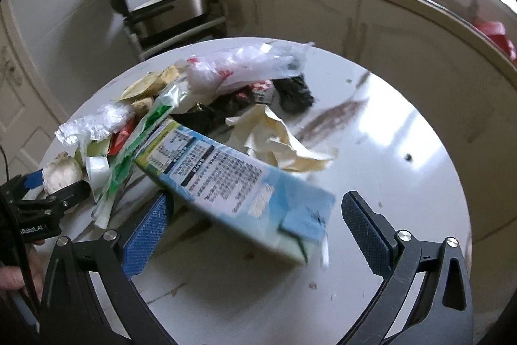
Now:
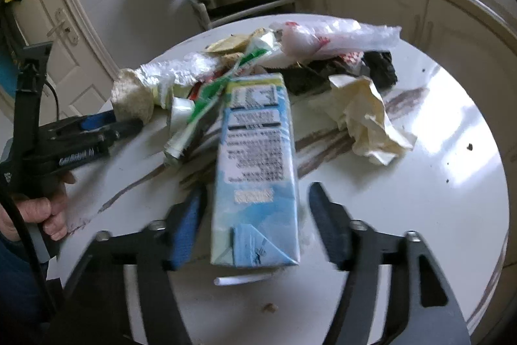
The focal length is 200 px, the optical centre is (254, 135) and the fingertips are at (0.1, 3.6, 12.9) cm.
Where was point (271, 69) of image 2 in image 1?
[175, 114]
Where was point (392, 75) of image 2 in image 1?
[306, 97]
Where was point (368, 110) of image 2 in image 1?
[270, 135]
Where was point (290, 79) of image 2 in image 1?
[193, 123]
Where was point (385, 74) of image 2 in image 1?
[297, 98]
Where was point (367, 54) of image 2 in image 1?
[274, 81]
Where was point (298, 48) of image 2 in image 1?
[200, 86]
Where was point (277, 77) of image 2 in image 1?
[174, 125]
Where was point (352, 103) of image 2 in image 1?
[251, 136]
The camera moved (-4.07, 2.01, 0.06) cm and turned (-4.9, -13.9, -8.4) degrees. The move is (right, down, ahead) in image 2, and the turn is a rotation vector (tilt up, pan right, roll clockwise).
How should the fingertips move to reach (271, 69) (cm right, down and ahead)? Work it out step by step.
In image 1: (175, 114)
Lens distortion: too large to triangulate
Depth ≈ 17.2 cm
Right of the camera ≈ 1.5 cm
Down from the camera ≈ -6.0 cm
From the fingertips = (right, down, depth) - fingertips = (1.5, -6.0, 17.2) - (0.1, 3.6, 12.9) = (1.4, -9.6, 4.3) cm
Between the fingers? no
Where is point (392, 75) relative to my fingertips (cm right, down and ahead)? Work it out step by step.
In image 1: (306, 97)
Lens distortion: too large to triangulate
Depth ≈ 15.2 cm
Right of the camera ≈ 13.2 cm
Down from the camera ≈ -5.8 cm
From the fingertips = (right, down, depth) - fingertips = (13.2, -5.8, 15.2) - (0.1, 3.6, 12.9) = (13.1, -9.4, 2.3) cm
Between the fingers? no
